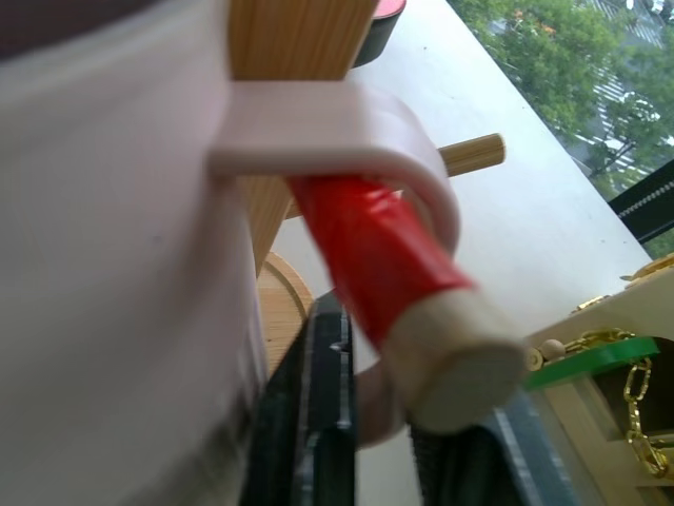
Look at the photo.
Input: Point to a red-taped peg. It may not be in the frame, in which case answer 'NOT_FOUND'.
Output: (379, 253)
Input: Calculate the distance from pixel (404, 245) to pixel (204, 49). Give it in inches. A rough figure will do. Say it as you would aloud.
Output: two inches
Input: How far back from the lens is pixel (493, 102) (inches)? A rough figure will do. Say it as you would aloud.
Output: eighteen inches
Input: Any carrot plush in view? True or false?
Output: false
